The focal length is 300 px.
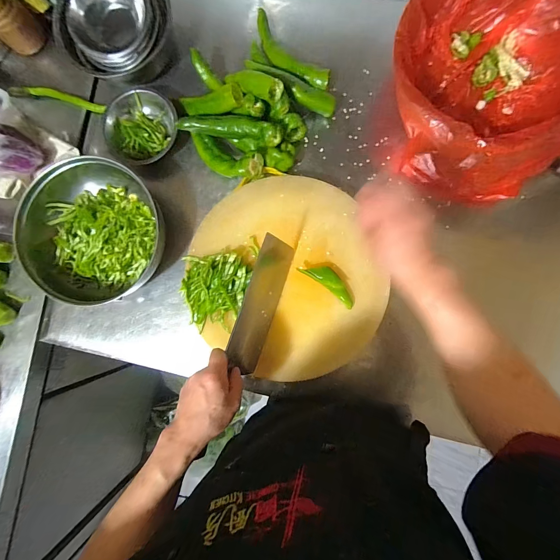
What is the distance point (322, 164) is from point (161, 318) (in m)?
0.435

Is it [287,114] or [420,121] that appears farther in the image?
[287,114]

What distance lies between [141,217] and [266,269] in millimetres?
277

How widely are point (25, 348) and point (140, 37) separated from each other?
64.7 cm

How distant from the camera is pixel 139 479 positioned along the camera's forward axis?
1.180 ft

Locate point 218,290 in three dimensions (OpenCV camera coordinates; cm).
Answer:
(-10.8, 1.9, 52.2)

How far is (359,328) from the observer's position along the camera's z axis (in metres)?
0.527

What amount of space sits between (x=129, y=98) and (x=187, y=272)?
0.359 metres

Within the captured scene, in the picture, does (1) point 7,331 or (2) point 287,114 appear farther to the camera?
(1) point 7,331

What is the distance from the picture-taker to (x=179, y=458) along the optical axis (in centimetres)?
36.8

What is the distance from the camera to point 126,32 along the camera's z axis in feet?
1.816

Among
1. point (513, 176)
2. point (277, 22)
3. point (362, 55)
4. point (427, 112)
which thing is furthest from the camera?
point (277, 22)

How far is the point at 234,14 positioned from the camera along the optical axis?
700mm

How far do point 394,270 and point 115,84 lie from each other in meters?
0.626

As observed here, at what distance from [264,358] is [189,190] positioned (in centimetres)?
36.1

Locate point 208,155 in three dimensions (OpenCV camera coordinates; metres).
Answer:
(-0.132, -0.231, 0.556)

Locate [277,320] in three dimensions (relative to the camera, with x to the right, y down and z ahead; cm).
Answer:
(-0.5, 7.2, 53.4)

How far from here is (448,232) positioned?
1.805ft

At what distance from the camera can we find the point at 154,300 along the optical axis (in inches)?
23.29

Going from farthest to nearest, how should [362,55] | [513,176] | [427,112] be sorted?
[362,55]
[513,176]
[427,112]

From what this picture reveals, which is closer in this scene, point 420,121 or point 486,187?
point 420,121

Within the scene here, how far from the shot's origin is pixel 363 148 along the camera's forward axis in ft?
1.875

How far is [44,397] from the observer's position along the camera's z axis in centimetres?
67.3
